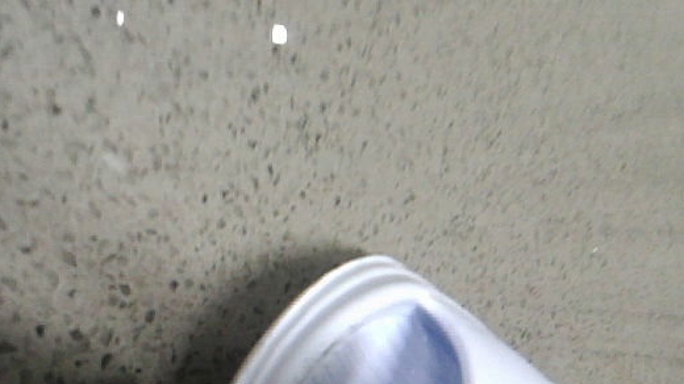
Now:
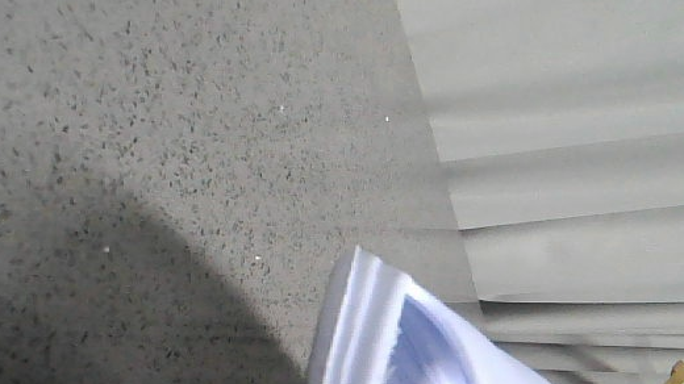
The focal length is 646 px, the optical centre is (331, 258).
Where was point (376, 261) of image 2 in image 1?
moved
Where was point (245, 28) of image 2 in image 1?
[590, 18]
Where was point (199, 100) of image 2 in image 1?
[550, 92]
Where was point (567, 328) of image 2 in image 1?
out of view
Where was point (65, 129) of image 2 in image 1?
[452, 123]
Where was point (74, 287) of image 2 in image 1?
[455, 264]
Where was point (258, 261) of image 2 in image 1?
[596, 252]
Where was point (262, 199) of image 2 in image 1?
[601, 190]
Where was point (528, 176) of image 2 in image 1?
out of view
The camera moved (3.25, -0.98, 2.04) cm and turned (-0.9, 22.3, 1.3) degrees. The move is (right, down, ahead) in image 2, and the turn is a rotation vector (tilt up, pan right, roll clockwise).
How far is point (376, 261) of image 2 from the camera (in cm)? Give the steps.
Same point in image 1: it moved, so can't triangulate
Estimated depth ~ 11.1 cm
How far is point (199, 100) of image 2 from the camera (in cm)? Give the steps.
Same point in image 1: (550, 92)
Lens distortion: small
With the camera's turn undone = (550, 92) rotated by (0.9, -22.3, -1.3) degrees = (287, 88)
Parallax in x = 287 - 199 = 88 px
Pixels from centre = 287 - 331 = -44 px
Depth = (focal length * move right - pixels from centre * move ahead) / parallax = (646 * 3.25 - (-44) * 2.04) / 88 = (2099.5 - (-89.76)) / 88 = 2189.26 / 88 = 24.9 cm
